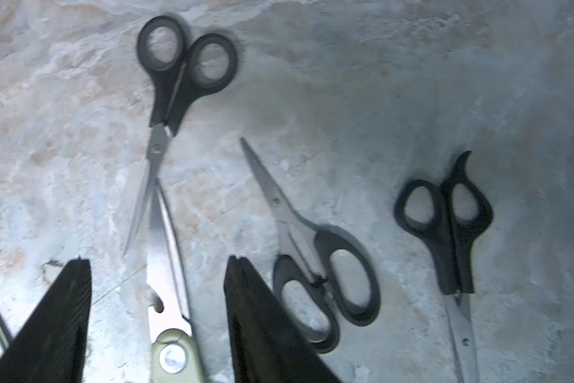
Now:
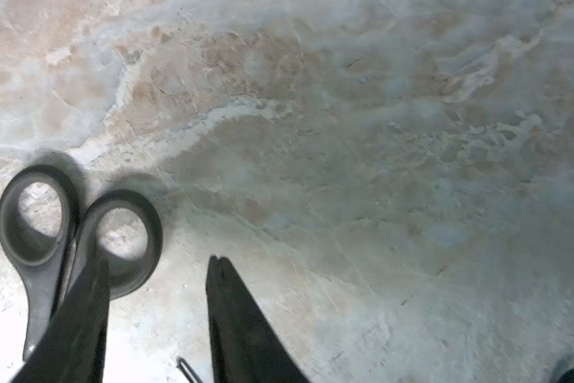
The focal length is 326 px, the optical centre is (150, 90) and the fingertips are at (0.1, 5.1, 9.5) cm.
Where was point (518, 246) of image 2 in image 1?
[442, 86]
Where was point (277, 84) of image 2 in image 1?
out of view
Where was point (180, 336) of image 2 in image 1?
[243, 125]
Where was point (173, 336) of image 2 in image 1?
[238, 124]
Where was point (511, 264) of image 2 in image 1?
[437, 96]
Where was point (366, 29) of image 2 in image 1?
out of view
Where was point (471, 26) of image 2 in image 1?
out of view
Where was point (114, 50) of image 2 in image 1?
out of view
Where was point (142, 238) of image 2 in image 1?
[223, 67]
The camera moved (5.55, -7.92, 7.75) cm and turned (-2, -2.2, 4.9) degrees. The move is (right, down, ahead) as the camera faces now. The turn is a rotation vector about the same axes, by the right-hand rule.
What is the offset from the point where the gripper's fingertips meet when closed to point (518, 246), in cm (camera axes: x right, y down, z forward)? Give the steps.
Same point in image 1: (442, 86)
Lens distortion: small
Corrected for the turn = (442, 86) rotated by (2, 2.2, -4.9) degrees = (464, 48)
Parallax in y = 48 - 246 = -198 px
Pixels from centre = 48 - 90 = -42 px
Depth = (focal length * move down - pixels from centre * move ahead) / parallax = (326 * (-7.92) - (-42) * 7.75) / (-198) = (-2581.92 - (-325.5)) / (-198) = -2256.42 / (-198) = 11.4 cm
Right of the camera: about 12.9 cm
Down from the camera: about 5.1 cm
From the fingertips = (right, down, depth) - fingertips = (12.9, 5.1, 11.4) - (0.1, 5.1, 9.5) = (12.8, 0.0, 1.9) cm
Between the fingers? no
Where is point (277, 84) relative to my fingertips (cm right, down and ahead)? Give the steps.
Same point in image 1: out of view, so can't triangulate
Estimated depth: about 13.0 cm
Right of the camera = (x - centre x) * depth / focal length = (277 - 150) * 13.0 / 326 = 5.1 cm
Down from the camera = (y - centre y) * depth / focal length = (84 - 90) * 13.0 / 326 = -0.2 cm
From the fingertips = (right, down, depth) - fingertips = (5.1, -0.2, 13.0) - (0.1, 5.1, 9.5) = (5.0, -5.3, 3.5) cm
Between the fingers? no
